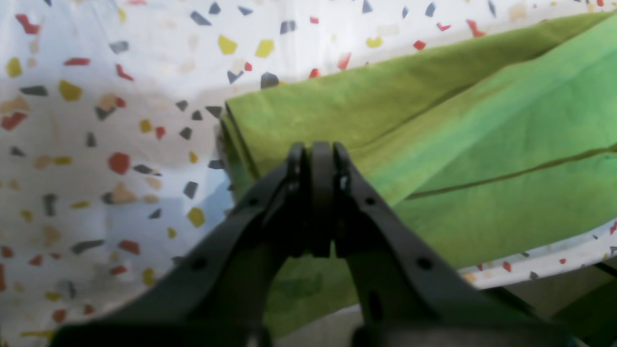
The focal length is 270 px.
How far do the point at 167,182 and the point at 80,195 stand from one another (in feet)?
0.18

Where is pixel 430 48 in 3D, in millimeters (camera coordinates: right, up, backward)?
(87, 89, -189)

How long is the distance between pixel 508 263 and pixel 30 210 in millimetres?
382

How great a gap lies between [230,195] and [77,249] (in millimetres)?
105

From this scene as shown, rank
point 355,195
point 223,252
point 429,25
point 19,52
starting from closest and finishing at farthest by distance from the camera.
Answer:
point 223,252, point 355,195, point 19,52, point 429,25

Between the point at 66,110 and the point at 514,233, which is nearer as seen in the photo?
the point at 66,110

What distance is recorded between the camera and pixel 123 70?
0.562ft

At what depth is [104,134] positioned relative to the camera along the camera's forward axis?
0.17m

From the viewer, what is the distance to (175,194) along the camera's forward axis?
189mm

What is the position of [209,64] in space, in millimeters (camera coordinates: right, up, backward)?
(-65, 72, -179)

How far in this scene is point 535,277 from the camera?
0.26 metres

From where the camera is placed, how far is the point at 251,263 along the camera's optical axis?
0.254ft

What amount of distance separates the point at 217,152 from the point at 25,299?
157 mm

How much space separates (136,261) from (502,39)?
0.993 ft

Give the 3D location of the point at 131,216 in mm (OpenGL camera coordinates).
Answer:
(-121, -30, -186)

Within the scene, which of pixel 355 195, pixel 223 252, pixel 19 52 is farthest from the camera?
pixel 19 52

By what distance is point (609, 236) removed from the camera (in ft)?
0.91

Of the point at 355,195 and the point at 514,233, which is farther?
the point at 514,233

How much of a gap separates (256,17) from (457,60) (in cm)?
14.1

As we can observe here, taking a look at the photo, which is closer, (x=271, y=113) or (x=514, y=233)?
(x=271, y=113)

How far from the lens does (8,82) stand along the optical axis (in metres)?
0.16

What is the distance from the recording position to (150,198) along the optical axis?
0.612ft

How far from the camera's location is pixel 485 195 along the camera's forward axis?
210 mm
